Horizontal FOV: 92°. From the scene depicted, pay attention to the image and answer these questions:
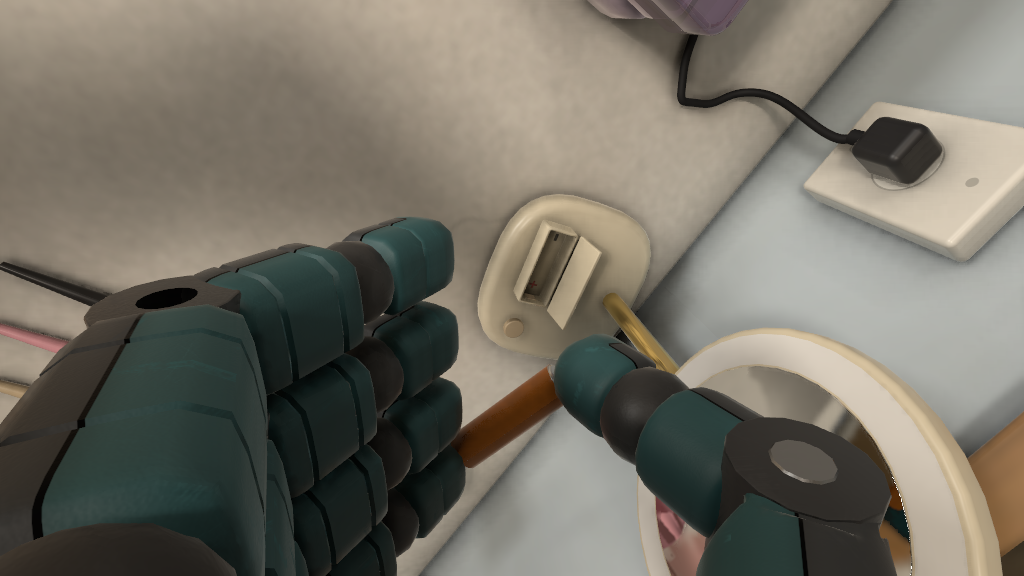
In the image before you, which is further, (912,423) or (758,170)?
(758,170)

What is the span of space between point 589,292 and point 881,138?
22.3 cm

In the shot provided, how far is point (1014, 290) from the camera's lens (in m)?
0.26

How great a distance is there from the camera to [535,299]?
15.99 inches

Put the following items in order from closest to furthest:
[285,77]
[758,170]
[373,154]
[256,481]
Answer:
[256,481] < [285,77] < [373,154] < [758,170]

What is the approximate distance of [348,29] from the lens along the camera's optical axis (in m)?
0.32

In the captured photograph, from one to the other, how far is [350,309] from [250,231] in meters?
0.29

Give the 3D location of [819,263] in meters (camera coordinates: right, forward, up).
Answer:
(0.217, 0.352, 0.017)

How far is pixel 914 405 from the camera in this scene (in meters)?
0.19

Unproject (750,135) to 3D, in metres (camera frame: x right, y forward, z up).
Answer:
(0.201, 0.419, 0.128)

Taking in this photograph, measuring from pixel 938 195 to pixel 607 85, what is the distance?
0.22m

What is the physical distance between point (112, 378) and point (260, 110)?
31.3 centimetres

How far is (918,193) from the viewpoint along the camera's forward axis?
29.4cm

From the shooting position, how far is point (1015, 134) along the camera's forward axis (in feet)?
0.87

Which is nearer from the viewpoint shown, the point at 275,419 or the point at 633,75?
the point at 275,419

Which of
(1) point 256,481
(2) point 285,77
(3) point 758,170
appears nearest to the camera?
(1) point 256,481

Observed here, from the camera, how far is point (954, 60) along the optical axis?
1.098 feet

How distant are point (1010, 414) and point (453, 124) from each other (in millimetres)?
354

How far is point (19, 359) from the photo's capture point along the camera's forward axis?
0.37 m

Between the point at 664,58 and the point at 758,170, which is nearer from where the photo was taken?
the point at 664,58

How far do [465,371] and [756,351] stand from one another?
0.27m

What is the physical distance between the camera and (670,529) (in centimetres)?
29.2

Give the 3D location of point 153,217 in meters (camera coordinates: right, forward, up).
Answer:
(-0.246, 0.343, 0.048)
